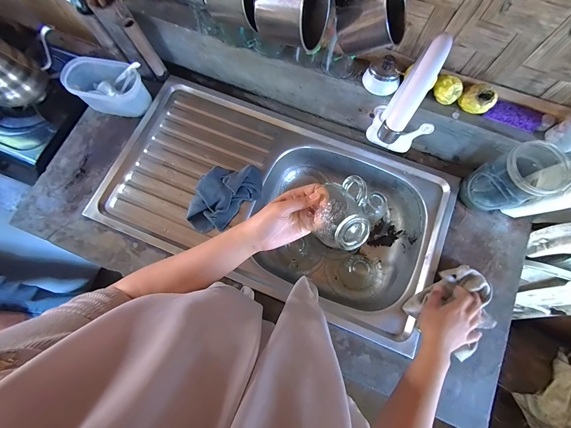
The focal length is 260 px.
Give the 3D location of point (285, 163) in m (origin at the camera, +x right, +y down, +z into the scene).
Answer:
(0.001, -0.130, 0.658)

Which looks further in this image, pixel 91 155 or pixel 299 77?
pixel 91 155

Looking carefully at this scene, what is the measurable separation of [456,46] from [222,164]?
1.695ft

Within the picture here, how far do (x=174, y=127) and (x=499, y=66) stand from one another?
698 mm

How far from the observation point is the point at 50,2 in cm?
74.8

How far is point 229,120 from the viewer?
2.175ft

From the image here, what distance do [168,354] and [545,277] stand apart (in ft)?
2.967

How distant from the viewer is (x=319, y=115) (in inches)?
25.08

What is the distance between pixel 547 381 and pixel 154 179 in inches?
65.30

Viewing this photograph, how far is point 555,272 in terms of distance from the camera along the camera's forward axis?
2.039 feet

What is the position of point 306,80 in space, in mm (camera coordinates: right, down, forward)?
(45, -291, 562)

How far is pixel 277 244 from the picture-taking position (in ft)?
1.215

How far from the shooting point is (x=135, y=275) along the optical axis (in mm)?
372

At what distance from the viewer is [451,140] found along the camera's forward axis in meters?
0.544

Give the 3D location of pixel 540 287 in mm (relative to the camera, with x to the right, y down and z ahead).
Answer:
(673, 194, 684)

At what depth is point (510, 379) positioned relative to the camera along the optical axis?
1.142m

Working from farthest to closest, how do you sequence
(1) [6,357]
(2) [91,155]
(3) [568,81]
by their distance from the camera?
1. (2) [91,155]
2. (3) [568,81]
3. (1) [6,357]

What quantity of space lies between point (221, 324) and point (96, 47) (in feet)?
3.125

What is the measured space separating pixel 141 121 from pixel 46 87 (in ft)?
0.976

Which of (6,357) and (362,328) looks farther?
(362,328)

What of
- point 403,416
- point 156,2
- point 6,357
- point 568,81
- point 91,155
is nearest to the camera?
point 6,357

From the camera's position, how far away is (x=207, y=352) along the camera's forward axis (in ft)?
0.702

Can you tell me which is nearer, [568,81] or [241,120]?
[568,81]
